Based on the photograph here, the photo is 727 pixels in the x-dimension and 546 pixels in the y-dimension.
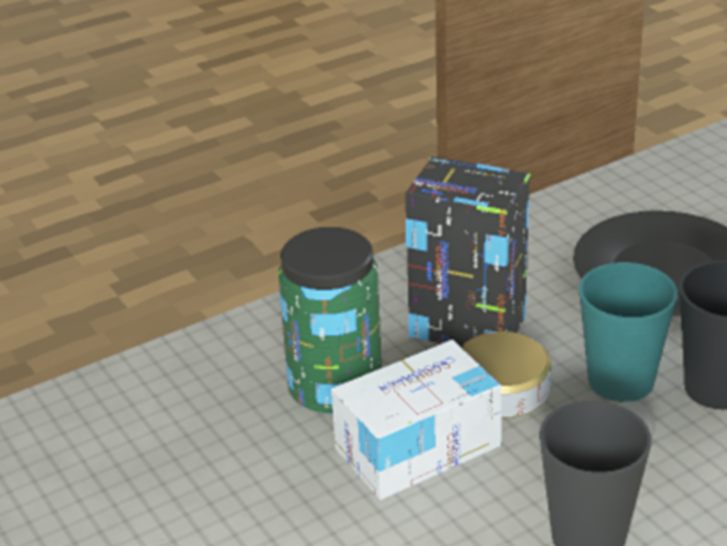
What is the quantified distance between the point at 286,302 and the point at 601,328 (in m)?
0.265

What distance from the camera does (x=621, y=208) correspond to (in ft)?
4.971

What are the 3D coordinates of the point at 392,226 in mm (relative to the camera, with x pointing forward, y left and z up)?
(2887, -58, 94)

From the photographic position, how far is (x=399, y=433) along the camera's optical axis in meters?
1.147

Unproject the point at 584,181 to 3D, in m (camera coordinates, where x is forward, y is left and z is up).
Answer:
(1.561, -0.239, 0.099)

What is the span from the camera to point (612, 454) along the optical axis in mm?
1117

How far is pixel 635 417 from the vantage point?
1.086 meters

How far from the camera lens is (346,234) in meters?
1.227

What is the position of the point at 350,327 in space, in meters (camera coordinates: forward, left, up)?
(1.207, 0.011, -0.045)

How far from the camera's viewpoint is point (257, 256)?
281.8 cm

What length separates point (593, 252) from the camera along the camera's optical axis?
1.429 metres

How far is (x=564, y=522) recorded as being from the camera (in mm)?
1087

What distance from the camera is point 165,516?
1.170m

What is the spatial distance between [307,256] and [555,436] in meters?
0.258
